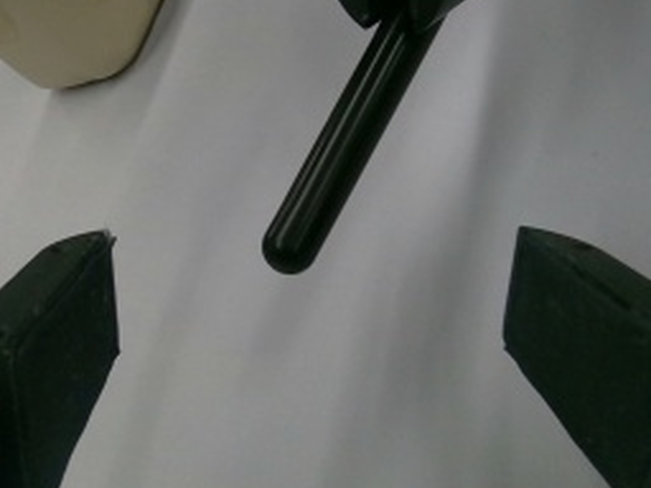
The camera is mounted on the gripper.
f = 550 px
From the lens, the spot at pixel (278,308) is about 171 mm away.
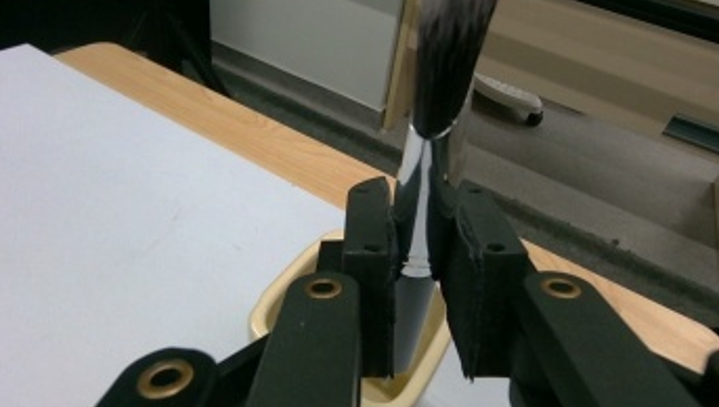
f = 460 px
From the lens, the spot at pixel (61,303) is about 309 mm away.
